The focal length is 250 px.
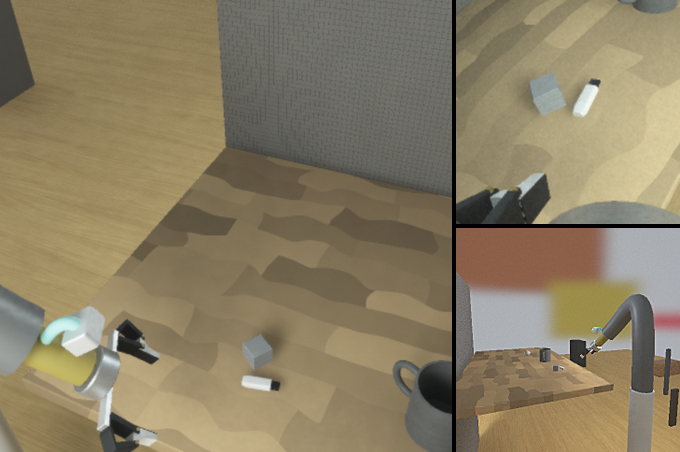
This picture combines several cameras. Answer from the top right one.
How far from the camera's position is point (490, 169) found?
27.6 cm

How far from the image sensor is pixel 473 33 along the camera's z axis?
1.622ft

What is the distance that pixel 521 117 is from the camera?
30.6cm

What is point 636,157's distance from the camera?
0.230 m

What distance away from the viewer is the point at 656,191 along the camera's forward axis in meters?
0.204

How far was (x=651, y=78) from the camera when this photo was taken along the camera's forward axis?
28.3cm

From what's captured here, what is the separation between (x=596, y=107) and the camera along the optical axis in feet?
0.918

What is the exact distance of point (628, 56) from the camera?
1.038ft

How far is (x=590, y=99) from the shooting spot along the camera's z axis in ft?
0.911
